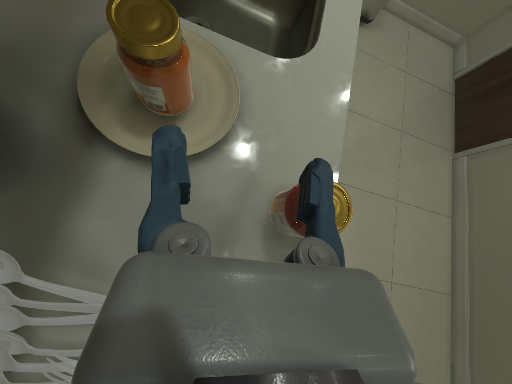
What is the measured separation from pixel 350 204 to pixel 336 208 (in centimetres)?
1.8

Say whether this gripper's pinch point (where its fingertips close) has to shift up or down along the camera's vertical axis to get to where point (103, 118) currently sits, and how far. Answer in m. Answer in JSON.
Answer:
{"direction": "up", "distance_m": 0.069}

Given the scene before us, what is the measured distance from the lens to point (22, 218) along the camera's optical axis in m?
0.217

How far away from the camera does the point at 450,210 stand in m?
1.617

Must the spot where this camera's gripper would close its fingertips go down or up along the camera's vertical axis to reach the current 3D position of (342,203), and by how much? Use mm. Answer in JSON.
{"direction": "down", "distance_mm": 34}

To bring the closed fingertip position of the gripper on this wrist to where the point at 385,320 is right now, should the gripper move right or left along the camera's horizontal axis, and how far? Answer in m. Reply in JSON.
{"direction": "right", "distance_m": 0.038}

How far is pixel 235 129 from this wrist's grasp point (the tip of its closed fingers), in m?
0.192

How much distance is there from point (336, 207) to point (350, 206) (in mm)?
17

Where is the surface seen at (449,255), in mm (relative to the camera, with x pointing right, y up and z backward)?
(1540, -505, -1539)

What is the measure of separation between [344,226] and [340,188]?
0.040 metres

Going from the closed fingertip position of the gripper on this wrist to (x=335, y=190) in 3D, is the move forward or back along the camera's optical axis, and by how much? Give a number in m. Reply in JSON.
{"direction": "forward", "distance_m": 0.087}

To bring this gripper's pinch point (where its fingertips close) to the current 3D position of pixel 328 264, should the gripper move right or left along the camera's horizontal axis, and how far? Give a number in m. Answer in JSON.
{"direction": "right", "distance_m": 0.032}

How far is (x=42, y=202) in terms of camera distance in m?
0.224

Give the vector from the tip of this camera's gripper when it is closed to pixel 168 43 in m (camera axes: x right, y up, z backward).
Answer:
(-0.074, 0.111, -0.053)

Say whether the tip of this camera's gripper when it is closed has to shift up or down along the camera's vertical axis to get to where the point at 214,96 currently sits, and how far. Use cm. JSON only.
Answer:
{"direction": "up", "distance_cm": 12.0}

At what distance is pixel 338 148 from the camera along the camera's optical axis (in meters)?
0.337

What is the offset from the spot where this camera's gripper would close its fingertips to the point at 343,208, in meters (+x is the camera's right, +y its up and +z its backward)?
(0.098, -0.040, -0.086)

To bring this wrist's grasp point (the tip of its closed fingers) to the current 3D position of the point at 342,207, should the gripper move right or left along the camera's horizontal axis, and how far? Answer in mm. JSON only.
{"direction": "right", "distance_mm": 97}

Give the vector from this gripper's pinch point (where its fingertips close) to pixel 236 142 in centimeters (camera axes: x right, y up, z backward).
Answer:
(-2.5, 5.3, -17.2)

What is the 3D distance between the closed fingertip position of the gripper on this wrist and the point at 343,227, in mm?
139
